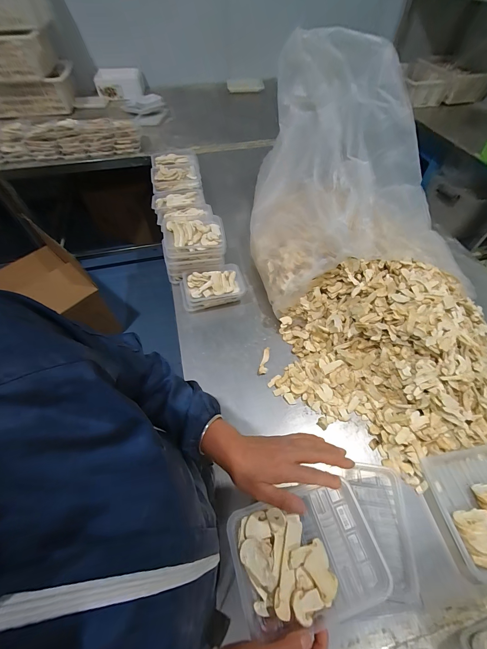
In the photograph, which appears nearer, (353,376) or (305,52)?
(353,376)

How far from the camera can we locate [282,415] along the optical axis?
27.11 inches

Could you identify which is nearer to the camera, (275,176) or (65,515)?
(65,515)

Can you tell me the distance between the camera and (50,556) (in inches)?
6.56

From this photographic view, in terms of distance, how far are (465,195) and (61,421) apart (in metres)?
2.57

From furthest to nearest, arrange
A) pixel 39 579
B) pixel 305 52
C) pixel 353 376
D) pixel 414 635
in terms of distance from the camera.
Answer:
1. pixel 305 52
2. pixel 353 376
3. pixel 414 635
4. pixel 39 579

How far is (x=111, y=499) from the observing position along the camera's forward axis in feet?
0.67

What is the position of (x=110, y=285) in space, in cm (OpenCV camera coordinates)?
(-100.6, -29.2, 208.1)

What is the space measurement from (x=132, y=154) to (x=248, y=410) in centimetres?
144.8

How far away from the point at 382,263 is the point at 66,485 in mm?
773

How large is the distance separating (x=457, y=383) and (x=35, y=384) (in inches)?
29.67

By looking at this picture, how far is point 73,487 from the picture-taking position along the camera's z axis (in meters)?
0.19

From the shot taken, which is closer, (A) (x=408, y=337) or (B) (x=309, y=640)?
(B) (x=309, y=640)

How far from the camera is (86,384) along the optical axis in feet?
0.67

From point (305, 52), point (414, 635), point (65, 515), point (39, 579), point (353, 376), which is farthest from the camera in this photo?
point (305, 52)

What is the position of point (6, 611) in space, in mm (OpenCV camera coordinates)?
(-125, 151, 145)

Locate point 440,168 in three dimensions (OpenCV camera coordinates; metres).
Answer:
(1.405, -1.110, 1.962)

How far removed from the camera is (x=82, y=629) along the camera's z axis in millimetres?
165

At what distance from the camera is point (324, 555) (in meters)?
0.35

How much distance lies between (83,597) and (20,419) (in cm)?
11.7

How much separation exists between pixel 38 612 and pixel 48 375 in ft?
0.44

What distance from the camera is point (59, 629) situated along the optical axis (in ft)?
0.52

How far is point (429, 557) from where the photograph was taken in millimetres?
530
